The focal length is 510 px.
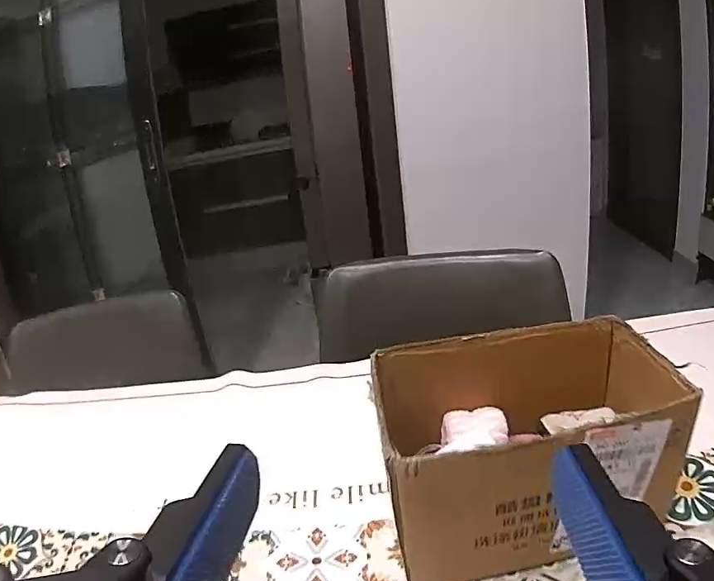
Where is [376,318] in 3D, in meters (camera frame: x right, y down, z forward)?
(0.028, 0.040, 0.732)

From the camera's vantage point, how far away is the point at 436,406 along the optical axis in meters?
0.443

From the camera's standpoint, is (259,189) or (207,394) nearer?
(207,394)

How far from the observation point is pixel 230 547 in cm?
10.0

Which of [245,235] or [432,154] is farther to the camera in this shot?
[245,235]

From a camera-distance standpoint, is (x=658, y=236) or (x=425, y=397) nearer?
(x=425, y=397)

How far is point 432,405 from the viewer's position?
442 millimetres

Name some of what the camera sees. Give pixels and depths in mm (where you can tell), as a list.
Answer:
- pale printed pack [577, 420]
- open cardboard box [519, 486]: 306 mm
- pink fluffy roll [475, 426]: 408 mm

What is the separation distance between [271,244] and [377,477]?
3012mm

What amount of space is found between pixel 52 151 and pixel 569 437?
1.733 metres

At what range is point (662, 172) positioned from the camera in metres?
2.580

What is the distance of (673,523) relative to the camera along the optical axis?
35.3 centimetres

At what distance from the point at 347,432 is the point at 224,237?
3.008 m

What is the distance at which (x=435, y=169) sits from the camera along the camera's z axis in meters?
1.395

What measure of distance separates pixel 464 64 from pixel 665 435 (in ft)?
3.991

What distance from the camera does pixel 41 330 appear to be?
0.725 metres

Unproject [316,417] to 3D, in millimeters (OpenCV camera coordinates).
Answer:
(-50, 151, 592)

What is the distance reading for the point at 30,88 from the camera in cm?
135.1
